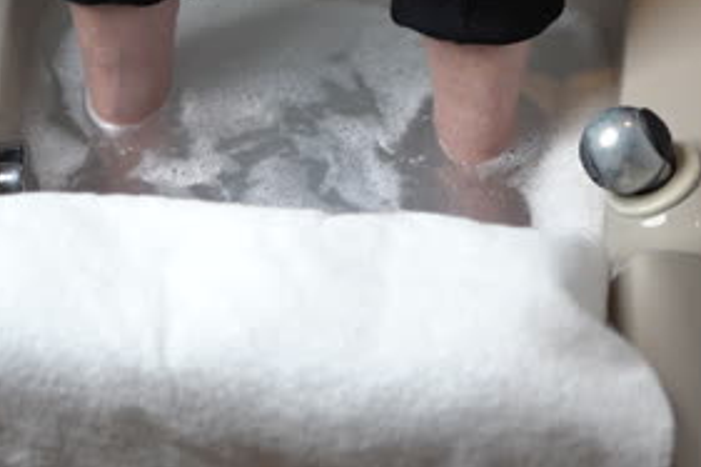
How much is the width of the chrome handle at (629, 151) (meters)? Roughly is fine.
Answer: 0.06 meters
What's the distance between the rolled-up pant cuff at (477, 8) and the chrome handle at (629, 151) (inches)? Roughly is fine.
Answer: 6 inches
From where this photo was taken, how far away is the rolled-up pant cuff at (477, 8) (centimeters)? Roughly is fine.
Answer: 168 centimeters
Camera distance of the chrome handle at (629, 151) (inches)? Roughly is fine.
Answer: 65 inches
